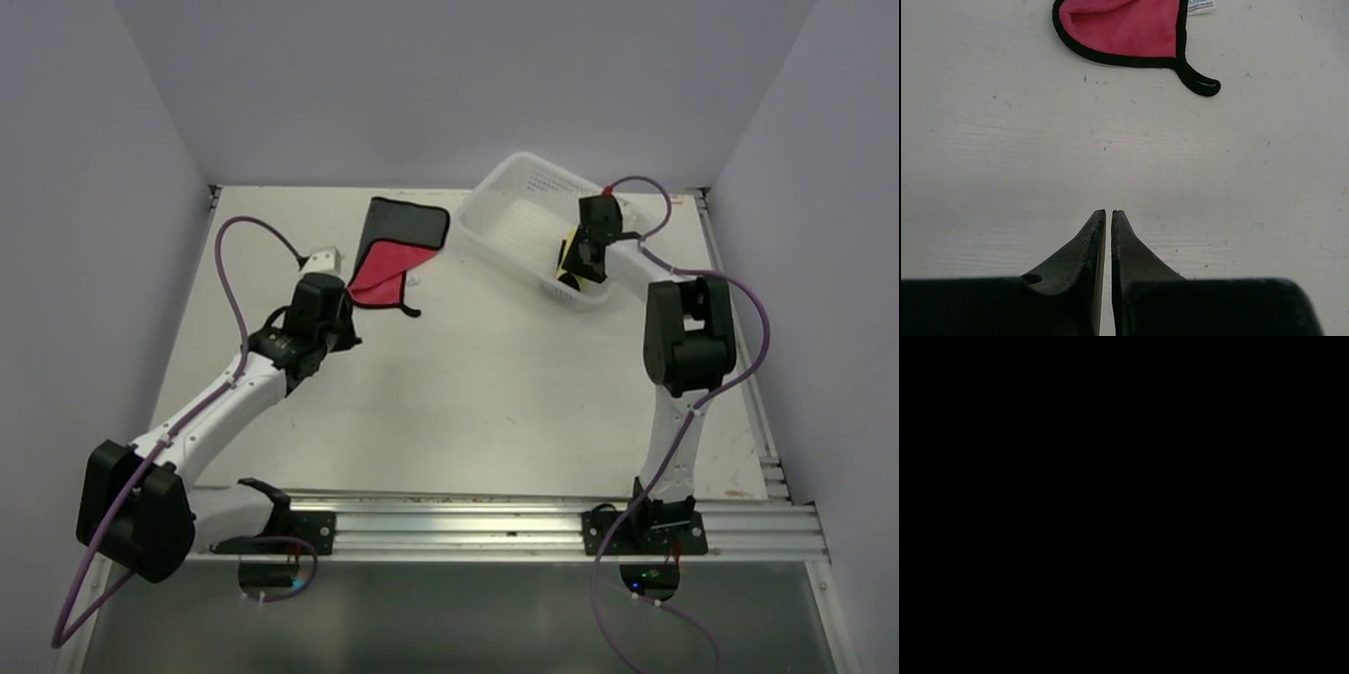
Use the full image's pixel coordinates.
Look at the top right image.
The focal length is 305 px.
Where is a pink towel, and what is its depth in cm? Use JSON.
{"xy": [1122, 16], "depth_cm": 26.8}
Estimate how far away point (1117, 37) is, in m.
0.266
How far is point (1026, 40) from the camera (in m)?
0.259
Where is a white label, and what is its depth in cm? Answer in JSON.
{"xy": [1202, 2], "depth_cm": 28.6}
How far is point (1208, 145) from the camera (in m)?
0.288
